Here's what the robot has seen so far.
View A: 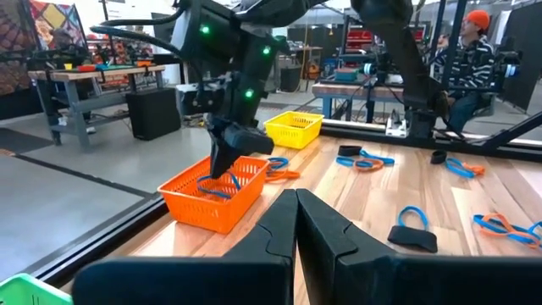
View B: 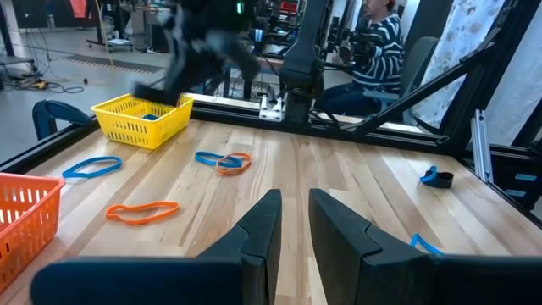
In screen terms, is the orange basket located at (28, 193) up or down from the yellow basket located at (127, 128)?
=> down
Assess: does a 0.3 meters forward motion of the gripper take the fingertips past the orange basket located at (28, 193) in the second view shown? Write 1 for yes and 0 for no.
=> 1
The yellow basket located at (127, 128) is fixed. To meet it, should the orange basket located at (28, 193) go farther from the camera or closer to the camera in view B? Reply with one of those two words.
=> farther
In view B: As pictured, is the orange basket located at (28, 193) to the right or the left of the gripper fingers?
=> left
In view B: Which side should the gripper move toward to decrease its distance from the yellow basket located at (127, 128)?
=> left
